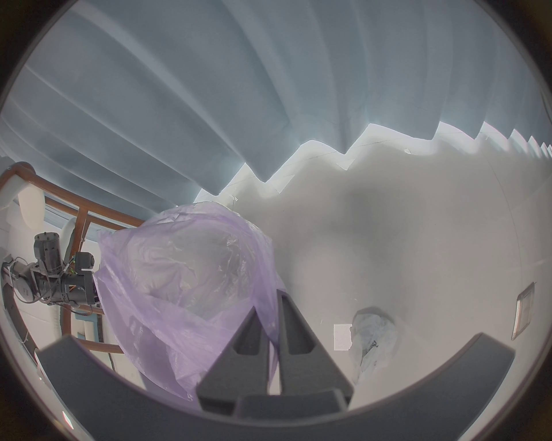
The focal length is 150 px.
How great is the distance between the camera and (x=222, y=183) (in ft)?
1.541

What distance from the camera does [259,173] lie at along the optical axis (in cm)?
38.7

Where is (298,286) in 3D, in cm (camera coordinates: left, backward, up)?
(-4.8, -29.6, -13.7)

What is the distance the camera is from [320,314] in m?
0.259

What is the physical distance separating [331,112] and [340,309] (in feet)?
1.309

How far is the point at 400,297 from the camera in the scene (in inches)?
7.98

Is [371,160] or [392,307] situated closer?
[392,307]

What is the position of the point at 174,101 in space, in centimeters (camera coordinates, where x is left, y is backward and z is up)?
(22.9, -23.9, 27.2)

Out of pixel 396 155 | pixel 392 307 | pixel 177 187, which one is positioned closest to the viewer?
pixel 392 307

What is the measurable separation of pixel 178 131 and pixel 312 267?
0.446 m

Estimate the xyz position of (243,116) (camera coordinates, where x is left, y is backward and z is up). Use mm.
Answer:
(65, -262, 214)

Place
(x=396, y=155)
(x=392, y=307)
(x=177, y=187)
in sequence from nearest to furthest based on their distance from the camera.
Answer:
(x=392, y=307) < (x=396, y=155) < (x=177, y=187)

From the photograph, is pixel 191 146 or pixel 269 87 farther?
pixel 191 146

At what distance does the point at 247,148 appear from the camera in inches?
12.67

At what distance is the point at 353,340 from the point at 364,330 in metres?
0.028

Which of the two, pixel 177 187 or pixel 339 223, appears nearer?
pixel 339 223

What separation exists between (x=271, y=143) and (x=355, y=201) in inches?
9.45

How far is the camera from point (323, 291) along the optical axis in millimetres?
271

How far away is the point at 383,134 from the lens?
303mm

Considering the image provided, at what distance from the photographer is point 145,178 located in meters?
0.380

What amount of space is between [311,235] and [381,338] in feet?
0.776

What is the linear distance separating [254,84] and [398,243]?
0.410 m

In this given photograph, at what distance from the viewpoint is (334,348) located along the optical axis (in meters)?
0.223
